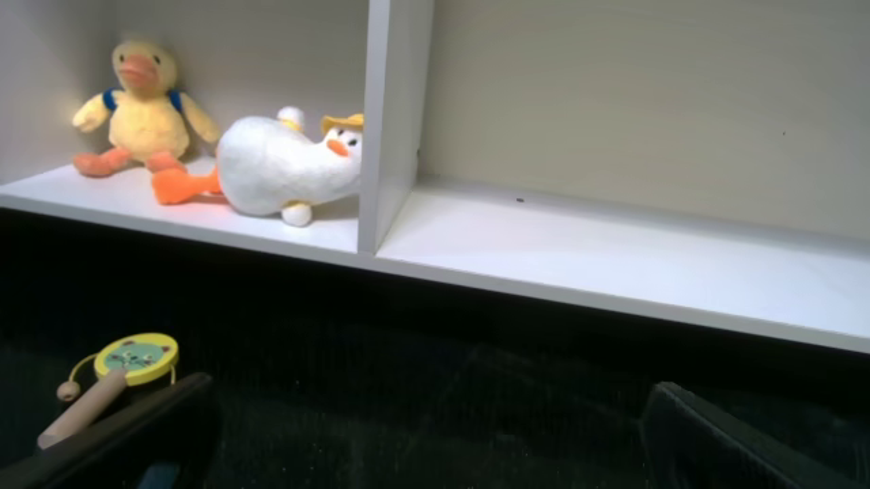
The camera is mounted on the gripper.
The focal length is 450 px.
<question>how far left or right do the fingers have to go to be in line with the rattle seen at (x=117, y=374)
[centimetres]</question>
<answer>20.9 cm left</answer>
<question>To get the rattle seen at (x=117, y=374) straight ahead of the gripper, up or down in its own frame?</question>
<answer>down</answer>
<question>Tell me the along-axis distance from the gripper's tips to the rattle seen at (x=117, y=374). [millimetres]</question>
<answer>138 mm</answer>
